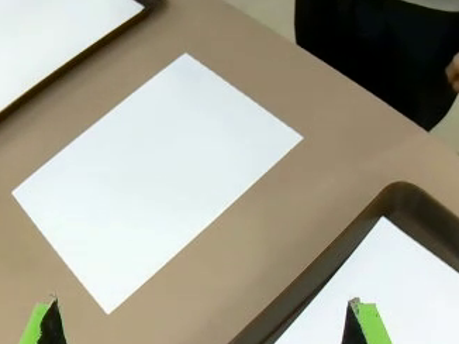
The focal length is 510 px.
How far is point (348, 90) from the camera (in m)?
0.607
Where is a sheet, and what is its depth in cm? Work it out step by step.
Location: (161, 167)
Edges: (59, 254), (243, 94)
Size in pixels = √((243 - 59)² + (254 - 94)²) = 244 px
Physical size ≈ 29.3 cm
Depth = focal length × physical size / size in pixels = 510 × 29.3 / 244 = 61.2 cm
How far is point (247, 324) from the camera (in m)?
0.459
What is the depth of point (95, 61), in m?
0.699
